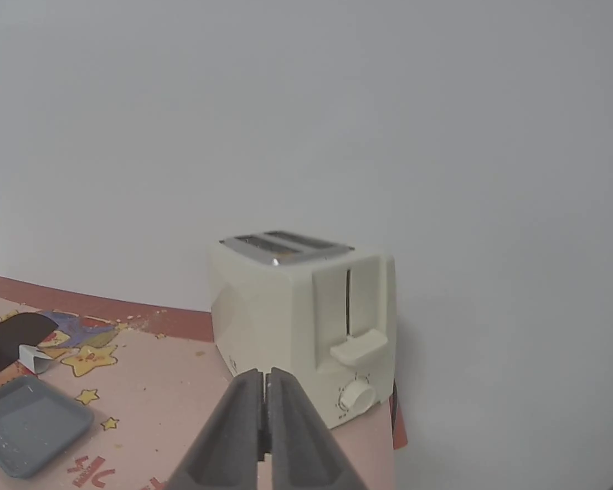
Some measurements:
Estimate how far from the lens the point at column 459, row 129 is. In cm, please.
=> 35.2 centimetres
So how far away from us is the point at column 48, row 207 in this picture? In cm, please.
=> 48.8 centimetres
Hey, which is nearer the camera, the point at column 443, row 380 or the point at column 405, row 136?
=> the point at column 405, row 136
